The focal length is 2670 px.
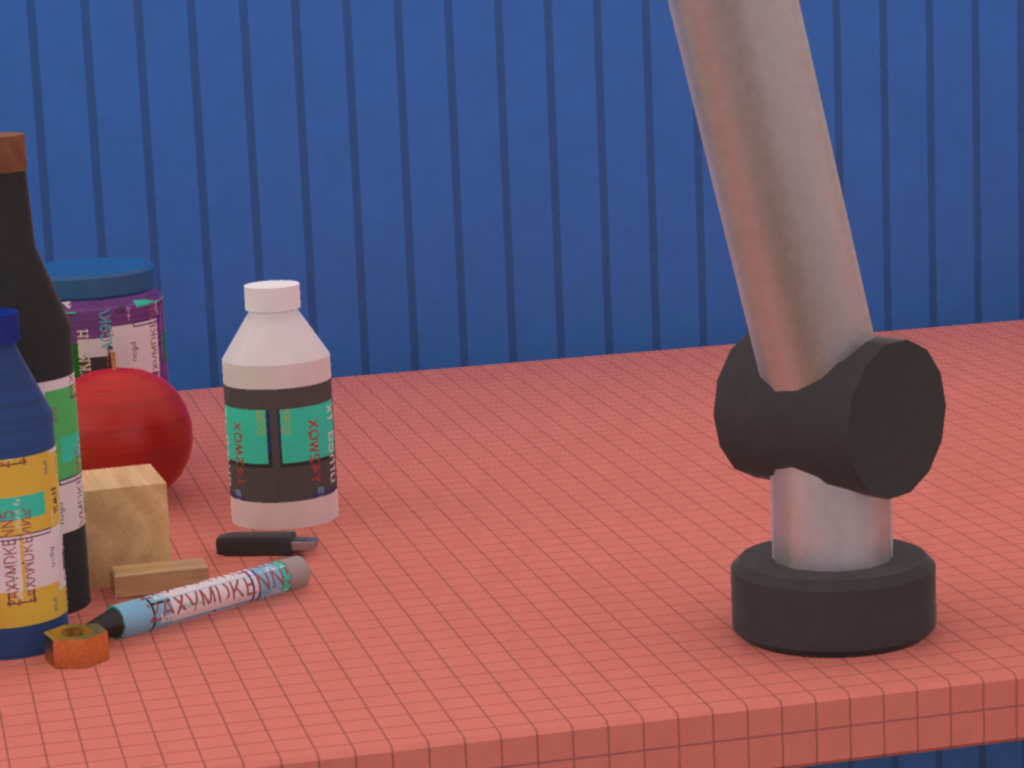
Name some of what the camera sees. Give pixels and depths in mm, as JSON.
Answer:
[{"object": "USB stick", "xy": [263, 543], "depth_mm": 1383}, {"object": "nut", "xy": [76, 646], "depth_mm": 1196}]

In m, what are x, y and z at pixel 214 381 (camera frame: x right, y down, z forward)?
(-0.217, -0.002, 1.944)

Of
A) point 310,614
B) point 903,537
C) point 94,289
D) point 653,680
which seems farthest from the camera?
point 94,289

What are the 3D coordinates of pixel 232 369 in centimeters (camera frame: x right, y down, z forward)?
(-15.1, -0.8, 143.7)

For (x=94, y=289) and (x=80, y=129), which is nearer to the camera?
(x=94, y=289)

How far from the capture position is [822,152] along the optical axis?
1123mm

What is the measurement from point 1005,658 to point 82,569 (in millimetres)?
447

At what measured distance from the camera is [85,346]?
155.6 centimetres

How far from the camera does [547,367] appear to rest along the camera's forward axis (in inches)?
74.44

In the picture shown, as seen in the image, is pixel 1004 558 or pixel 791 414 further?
pixel 1004 558

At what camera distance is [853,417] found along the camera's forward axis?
3.734 feet

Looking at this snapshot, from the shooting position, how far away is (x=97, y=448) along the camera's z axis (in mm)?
1478

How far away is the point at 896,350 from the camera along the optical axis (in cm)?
115.5

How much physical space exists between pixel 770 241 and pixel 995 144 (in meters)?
0.97

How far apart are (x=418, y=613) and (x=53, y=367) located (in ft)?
0.69

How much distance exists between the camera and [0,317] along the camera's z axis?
3.944ft

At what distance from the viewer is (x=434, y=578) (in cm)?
132.8

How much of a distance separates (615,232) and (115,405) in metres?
0.61
